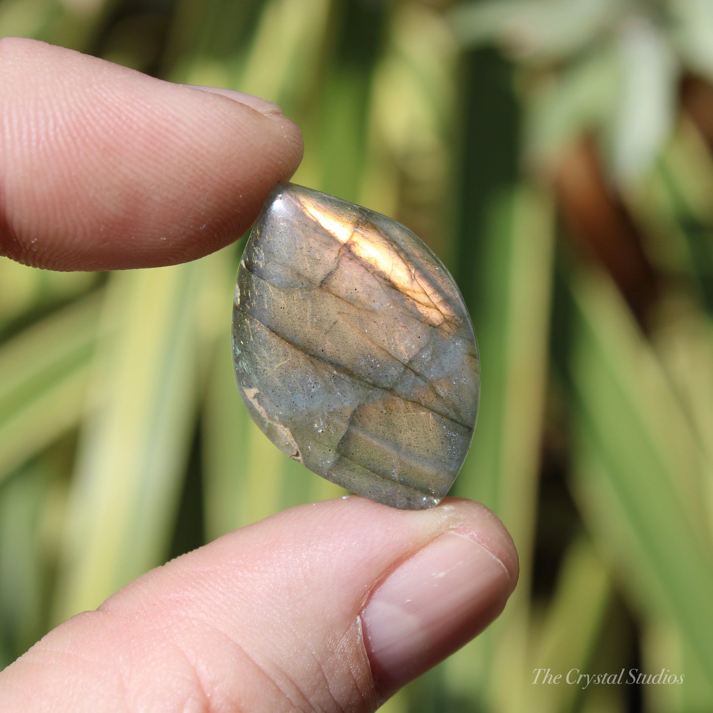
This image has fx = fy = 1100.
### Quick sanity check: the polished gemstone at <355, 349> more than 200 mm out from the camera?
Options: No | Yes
No

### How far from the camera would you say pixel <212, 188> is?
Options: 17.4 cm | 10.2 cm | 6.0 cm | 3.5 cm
10.2 cm

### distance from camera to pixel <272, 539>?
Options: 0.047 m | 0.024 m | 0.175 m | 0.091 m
0.091 m

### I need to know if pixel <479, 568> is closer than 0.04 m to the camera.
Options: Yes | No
No

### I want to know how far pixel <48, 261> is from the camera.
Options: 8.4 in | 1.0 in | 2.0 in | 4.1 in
4.1 in

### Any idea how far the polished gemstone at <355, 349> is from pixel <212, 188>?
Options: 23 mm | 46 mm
23 mm

